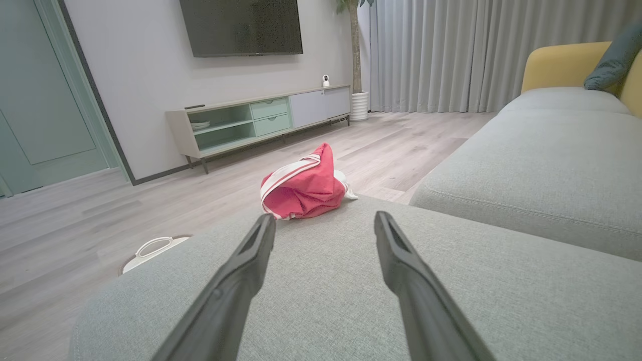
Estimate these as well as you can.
1. The spot at pixel column 574, row 154 is how far from the camera?
56.3 centimetres.
2. what is distance of the spot at pixel column 471, row 83 to the camera
311.7 centimetres.
3. Is the spot at pixel column 56, row 267 more in the foreground than the spot at pixel column 398, row 209? (yes/no)
No.
4. Estimate the distance between the camera and the spot at pixel column 245, row 300.
7.7 centimetres.
5. the depth at the spot at pixel column 227, row 141?
224.3 centimetres.
